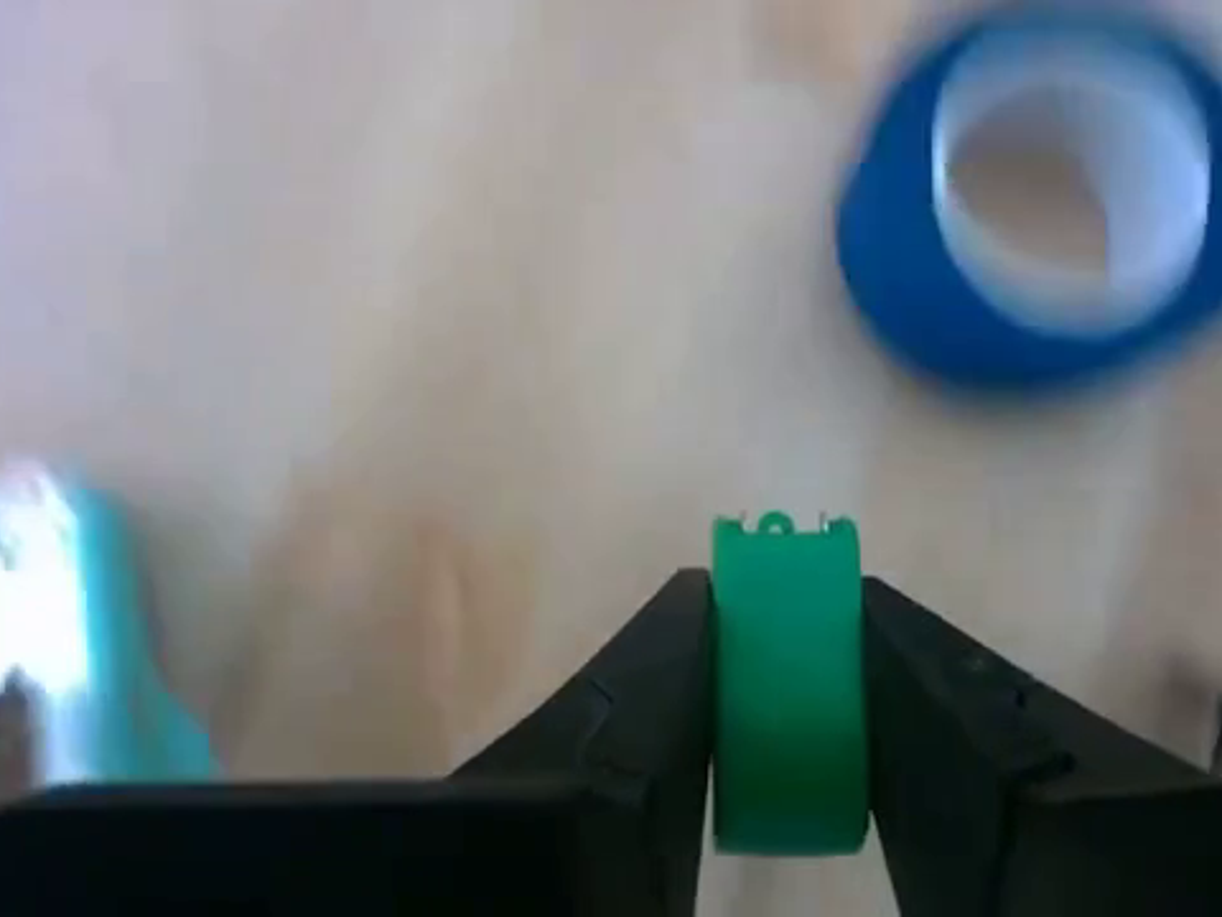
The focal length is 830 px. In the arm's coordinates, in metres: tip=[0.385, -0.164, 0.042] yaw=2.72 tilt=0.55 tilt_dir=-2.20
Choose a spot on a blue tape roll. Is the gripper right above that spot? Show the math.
Blue tape roll: pixel (943, 314)
Going straight down, the gripper lands at: (780, 610)
Error right in the image ≈ 0.024 m
Error up in the image ≈ 0.042 m
Image right, in the arm's axes = (cos(yaw), sin(yaw)) = (cos(2.72), sin(2.72)) = (-0.912, 0.409)
Image up, in the arm's axes = (-sin(yaw), cos(yaw)) = (-0.409, -0.912)
Move = error right × image right + error up × image up = 0.024 × (-0.912, 0.409) + 0.042 × (-0.409, -0.912) = (-0.039, -0.028) m
Goal = tip + move = (0.385, -0.164) + (-0.039, -0.028) = (0.346, -0.192) m
Distance to move = √((-0.039)² + (-0.028)²) = 0.048 m
Lined up (within 0.02 m)? 0.048 ≥ 0.02, so no
